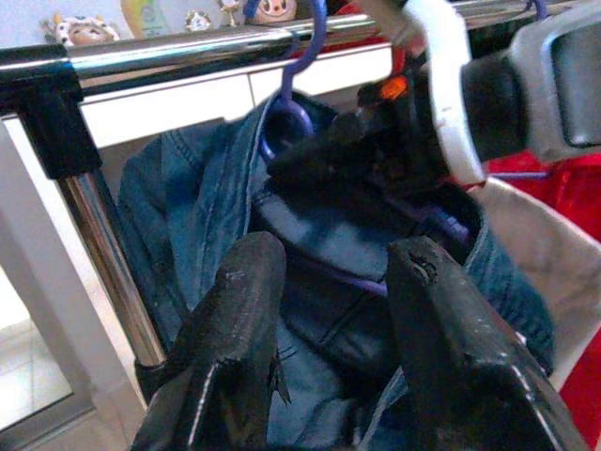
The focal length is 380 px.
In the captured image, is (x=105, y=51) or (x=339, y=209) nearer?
(x=105, y=51)

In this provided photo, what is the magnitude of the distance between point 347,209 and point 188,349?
188 millimetres

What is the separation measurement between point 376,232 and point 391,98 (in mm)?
85

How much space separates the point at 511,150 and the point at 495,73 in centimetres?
3.4

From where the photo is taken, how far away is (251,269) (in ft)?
0.25

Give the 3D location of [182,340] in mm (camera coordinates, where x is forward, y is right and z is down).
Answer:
(63, -20, 19)

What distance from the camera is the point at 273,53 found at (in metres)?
0.21

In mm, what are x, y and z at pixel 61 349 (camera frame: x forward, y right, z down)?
(973, -612, 314)

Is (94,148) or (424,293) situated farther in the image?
(94,148)

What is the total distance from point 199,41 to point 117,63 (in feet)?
0.13

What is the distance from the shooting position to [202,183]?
24.3cm

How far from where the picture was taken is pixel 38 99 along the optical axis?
0.537 ft

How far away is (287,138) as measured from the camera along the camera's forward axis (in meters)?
0.24

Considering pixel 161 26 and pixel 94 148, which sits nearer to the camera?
pixel 94 148

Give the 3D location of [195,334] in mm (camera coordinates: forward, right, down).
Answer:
(63, -17, 18)

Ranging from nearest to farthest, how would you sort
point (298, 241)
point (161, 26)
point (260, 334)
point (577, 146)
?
point (260, 334) < point (577, 146) < point (298, 241) < point (161, 26)

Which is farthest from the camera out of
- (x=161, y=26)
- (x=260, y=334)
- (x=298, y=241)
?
(x=161, y=26)

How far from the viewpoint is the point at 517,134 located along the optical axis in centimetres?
16.0

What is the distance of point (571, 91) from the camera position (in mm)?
142

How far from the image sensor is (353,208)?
24.0 cm

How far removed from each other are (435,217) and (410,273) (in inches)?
6.50

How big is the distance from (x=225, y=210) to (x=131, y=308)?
76mm

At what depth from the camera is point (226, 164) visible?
23.5cm
